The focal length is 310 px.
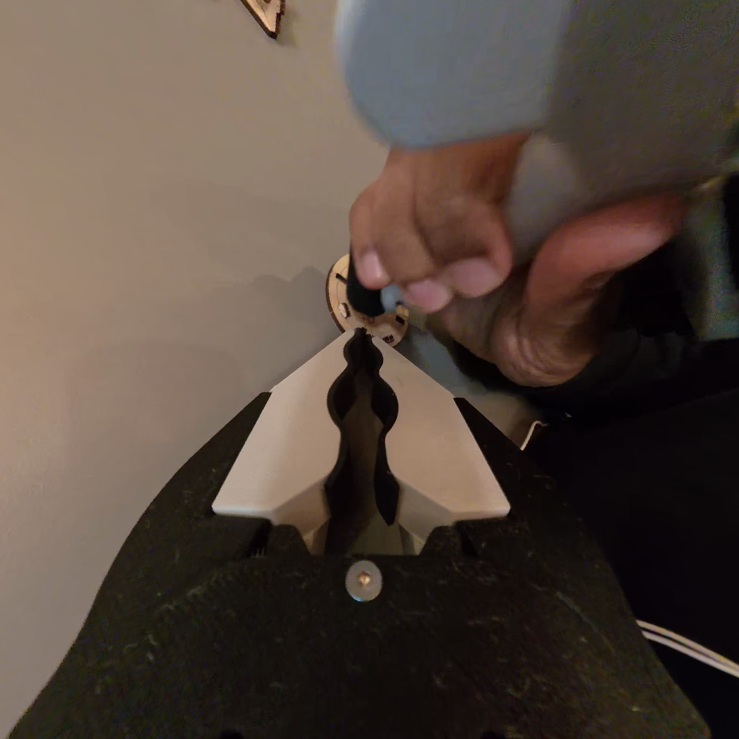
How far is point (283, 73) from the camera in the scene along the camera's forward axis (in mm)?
160

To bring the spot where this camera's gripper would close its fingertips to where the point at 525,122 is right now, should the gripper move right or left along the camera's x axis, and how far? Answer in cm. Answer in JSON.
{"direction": "right", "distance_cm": 2.2}

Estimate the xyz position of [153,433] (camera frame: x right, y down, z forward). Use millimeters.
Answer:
(-68, 20, 98)

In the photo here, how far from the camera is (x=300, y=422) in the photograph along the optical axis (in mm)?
86

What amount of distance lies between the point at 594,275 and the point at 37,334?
0.139m

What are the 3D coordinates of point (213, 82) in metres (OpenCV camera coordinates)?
(-0.068, -0.125, 0.135)

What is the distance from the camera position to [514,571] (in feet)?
0.181

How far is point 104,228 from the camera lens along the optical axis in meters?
0.101

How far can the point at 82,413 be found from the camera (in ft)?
0.292

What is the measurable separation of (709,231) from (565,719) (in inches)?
3.14

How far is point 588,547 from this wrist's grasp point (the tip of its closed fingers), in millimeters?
113

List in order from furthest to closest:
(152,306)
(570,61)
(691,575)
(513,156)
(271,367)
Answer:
(691,575)
(271,367)
(152,306)
(513,156)
(570,61)

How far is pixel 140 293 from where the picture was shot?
0.103 meters

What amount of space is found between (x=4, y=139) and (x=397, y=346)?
15.8 cm

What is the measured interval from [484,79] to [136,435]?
0.117 metres

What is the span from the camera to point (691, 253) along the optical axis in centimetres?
6.4

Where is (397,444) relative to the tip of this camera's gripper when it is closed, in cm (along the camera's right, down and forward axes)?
(0.7, 3.4, -7.3)

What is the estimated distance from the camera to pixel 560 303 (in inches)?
2.86

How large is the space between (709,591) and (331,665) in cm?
20.2

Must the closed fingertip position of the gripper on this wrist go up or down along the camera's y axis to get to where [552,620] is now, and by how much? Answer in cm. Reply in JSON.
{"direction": "down", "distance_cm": 5.2}

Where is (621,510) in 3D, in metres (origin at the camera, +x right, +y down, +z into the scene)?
(0.151, 0.085, 0.186)

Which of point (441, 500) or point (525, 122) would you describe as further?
point (441, 500)

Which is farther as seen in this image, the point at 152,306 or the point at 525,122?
the point at 152,306

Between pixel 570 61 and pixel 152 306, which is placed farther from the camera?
pixel 152 306

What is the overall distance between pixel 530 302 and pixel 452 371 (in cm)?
12.1

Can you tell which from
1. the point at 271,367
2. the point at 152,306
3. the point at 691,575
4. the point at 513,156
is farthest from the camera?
the point at 691,575

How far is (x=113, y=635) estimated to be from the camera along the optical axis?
0.047m
